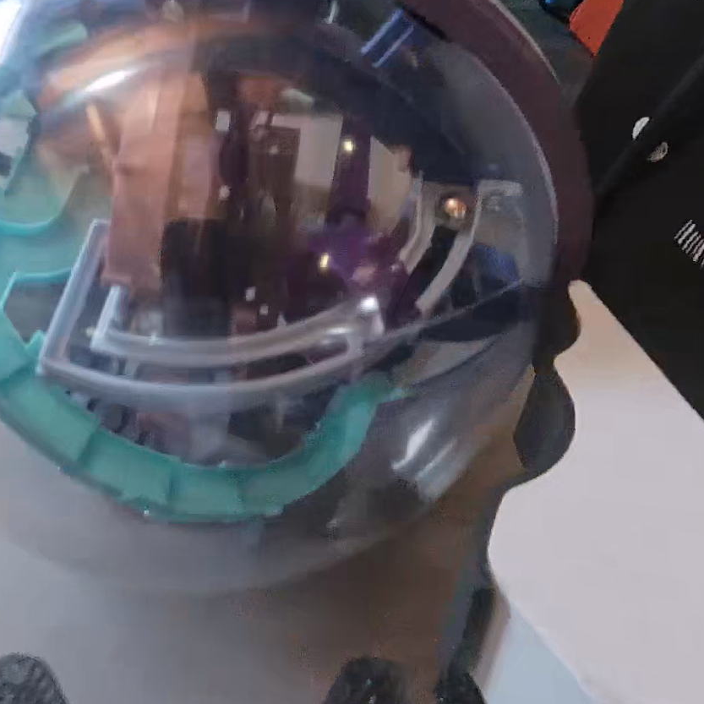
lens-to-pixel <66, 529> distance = 4.7 inches
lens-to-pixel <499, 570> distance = 3.0 inches
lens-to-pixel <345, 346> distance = 4.4 inches
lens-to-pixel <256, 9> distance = 4.0 inches
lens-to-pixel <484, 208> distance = 4.7 inches
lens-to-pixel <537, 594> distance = 2.9 inches
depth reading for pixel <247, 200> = 4.2 inches
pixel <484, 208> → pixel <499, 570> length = 2.5 inches
